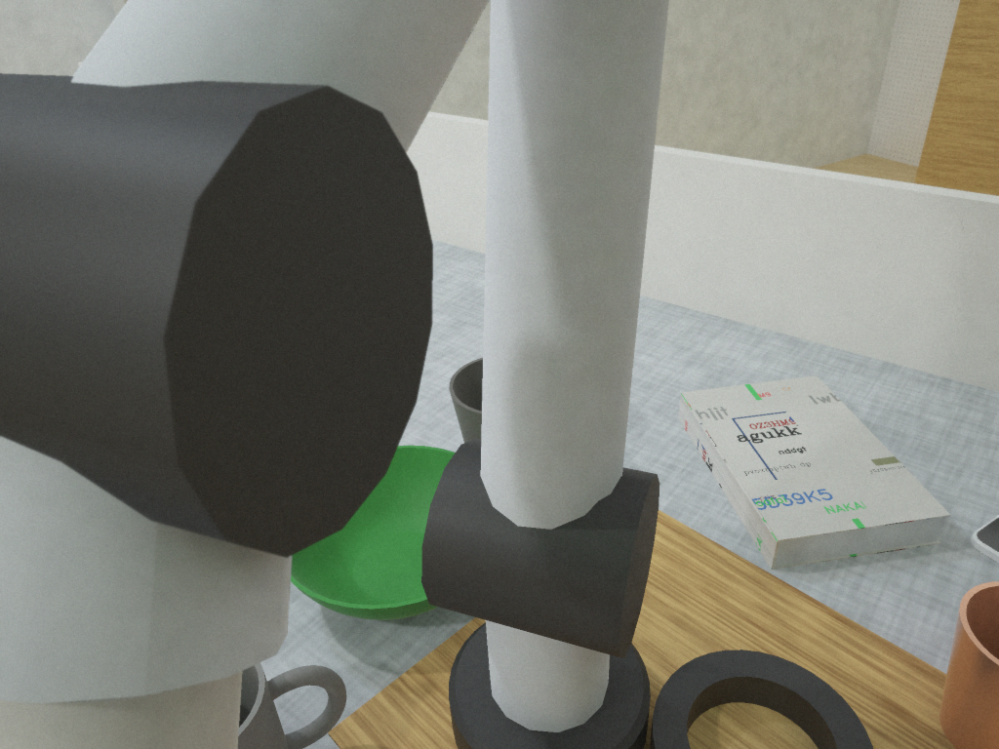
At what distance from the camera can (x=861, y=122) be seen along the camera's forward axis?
149.50 inches

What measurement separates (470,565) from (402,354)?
189 millimetres

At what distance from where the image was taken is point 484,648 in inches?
17.41

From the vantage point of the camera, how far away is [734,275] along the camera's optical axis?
0.815 metres

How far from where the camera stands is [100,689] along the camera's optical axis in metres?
0.123

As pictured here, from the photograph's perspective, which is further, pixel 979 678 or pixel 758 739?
pixel 758 739

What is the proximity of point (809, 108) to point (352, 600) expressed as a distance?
3.693 m

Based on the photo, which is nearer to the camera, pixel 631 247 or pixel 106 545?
pixel 106 545

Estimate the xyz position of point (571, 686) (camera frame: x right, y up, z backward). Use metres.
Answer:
(0.036, -0.155, -0.379)

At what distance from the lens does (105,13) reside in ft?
6.658

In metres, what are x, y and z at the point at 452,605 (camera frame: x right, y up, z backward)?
(-0.022, -0.108, -0.355)

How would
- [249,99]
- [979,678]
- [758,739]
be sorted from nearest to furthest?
[249,99] < [979,678] < [758,739]

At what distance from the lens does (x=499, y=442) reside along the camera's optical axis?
32.5 centimetres

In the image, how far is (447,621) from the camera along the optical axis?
506 millimetres

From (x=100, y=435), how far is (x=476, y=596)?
250 millimetres

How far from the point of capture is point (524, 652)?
1.200 feet

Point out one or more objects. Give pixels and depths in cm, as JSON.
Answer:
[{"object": "book", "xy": [807, 473], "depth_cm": 57.5}]

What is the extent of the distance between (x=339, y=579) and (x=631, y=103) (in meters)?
0.392
